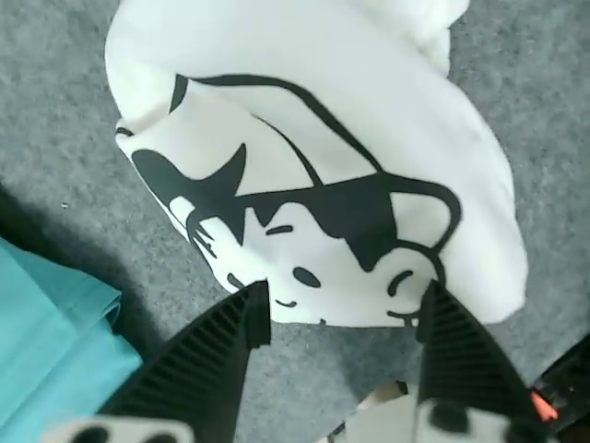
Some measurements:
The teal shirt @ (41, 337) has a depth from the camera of 19 centimetres.
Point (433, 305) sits 12 centimetres from the camera.
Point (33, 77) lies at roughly 20 centimetres from the camera.
